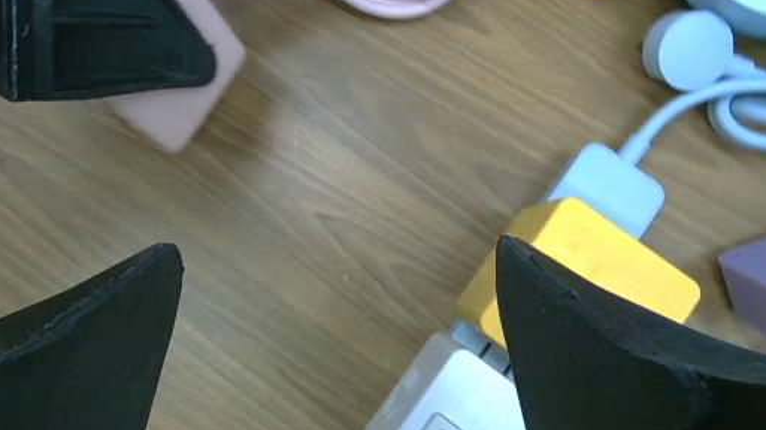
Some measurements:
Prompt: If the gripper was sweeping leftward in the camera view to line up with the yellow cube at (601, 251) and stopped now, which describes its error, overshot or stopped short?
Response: overshot

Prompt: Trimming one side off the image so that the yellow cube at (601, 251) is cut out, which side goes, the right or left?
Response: right

